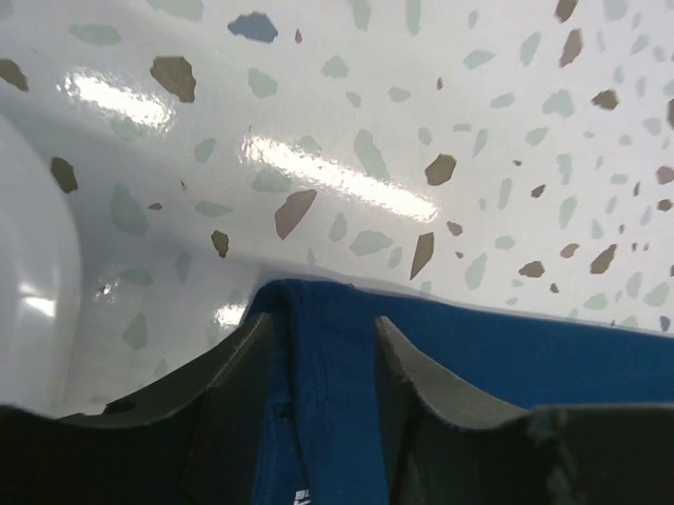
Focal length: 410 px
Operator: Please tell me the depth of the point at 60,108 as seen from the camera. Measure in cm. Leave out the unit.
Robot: 15.4
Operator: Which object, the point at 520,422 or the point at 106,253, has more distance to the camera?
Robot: point at 106,253
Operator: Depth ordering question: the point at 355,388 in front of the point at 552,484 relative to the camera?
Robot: No
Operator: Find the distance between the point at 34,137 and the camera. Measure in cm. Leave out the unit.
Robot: 15.4
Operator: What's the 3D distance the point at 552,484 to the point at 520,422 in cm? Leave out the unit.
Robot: 0.6
